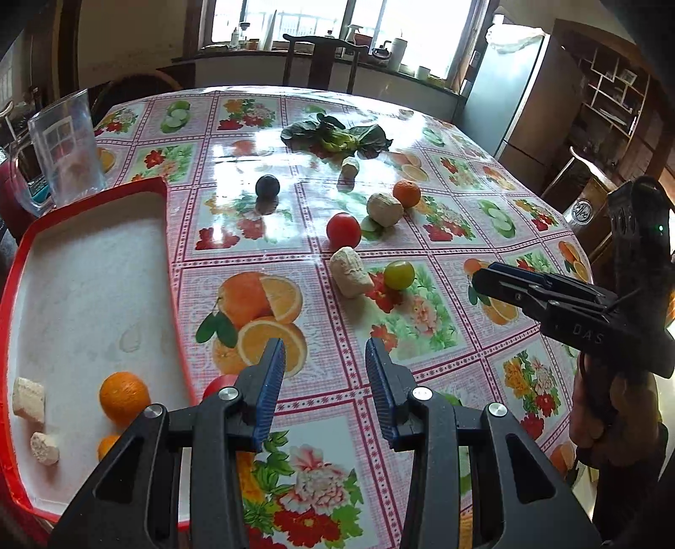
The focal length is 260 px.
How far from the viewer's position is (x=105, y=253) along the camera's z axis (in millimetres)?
184

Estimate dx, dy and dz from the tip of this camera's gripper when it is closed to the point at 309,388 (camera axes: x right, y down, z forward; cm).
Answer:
(-0.9, 3.8, 2.8)

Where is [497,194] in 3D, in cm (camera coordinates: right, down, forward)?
(32.0, -15.3, 38.7)

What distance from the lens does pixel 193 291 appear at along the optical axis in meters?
0.187

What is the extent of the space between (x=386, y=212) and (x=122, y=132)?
0.421 meters

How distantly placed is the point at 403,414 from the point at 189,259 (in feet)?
0.666

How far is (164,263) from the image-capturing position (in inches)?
7.58

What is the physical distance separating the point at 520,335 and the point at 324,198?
273 mm

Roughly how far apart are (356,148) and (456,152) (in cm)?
25.0

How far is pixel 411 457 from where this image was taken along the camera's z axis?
0.449 feet

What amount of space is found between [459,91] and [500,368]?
1953 millimetres

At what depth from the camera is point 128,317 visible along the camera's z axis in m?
0.157

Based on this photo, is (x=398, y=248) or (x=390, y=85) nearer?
(x=398, y=248)

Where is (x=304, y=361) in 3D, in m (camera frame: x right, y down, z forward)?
(-0.013, 0.057, 0.170)

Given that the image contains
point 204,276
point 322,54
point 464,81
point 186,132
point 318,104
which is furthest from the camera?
point 464,81

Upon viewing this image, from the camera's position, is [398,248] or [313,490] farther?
[398,248]

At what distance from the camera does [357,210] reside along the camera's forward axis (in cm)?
28.6

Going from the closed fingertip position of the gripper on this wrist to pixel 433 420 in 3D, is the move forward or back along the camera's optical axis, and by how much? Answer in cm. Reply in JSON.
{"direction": "back", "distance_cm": 6.7}

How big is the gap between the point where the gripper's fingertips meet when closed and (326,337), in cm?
5.5

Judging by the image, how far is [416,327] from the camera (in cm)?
20.3

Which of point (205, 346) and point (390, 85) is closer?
point (205, 346)

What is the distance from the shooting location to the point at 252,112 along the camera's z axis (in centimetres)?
36.4

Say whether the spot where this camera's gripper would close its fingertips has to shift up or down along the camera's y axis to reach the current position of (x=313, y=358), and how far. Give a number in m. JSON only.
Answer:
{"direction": "down", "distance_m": 0.021}

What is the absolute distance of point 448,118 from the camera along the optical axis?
1.468 meters

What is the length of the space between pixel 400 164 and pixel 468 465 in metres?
0.406

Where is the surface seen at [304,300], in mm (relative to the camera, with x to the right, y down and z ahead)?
(-16, 18, 200)

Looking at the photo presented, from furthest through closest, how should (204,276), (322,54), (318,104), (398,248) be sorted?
1. (322,54)
2. (318,104)
3. (398,248)
4. (204,276)
